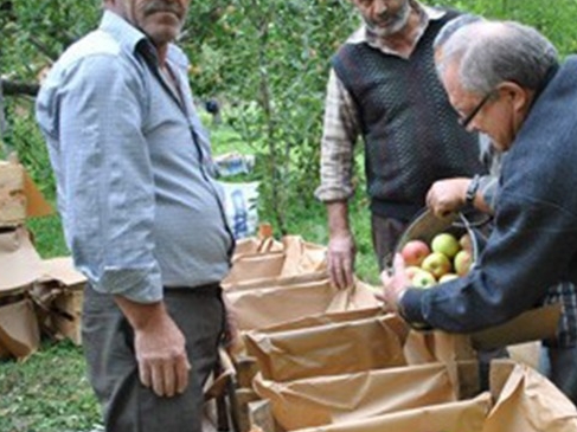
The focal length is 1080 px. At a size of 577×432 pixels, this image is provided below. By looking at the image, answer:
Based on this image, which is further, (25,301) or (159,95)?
(25,301)

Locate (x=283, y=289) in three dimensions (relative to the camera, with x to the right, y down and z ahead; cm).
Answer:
(-1, 25, 367)

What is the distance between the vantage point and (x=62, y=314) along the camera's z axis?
5.73m

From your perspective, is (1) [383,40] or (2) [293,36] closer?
(1) [383,40]

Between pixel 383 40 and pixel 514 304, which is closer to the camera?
pixel 514 304

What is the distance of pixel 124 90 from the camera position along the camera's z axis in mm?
2174

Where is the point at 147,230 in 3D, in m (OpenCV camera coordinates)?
(-0.28, 0.03, 2.19)

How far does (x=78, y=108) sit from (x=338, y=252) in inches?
64.2

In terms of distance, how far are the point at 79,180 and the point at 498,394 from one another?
1090 millimetres

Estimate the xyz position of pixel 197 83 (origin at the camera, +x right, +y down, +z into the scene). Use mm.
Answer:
(-661, -969, 7996)

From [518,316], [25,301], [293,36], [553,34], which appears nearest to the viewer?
[518,316]

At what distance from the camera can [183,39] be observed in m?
7.92

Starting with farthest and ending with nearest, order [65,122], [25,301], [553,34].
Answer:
[553,34], [25,301], [65,122]

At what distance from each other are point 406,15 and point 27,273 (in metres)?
2.81

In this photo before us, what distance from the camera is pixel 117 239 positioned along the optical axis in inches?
84.8

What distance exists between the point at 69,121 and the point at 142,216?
0.76ft

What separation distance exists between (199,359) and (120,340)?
263mm

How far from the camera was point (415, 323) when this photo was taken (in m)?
2.65

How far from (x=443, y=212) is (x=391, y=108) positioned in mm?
758

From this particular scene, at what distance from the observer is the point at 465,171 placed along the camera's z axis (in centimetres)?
358

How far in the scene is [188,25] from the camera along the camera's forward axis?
309 inches

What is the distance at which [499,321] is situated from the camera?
2.41 m

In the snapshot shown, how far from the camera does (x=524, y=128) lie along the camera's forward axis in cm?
225
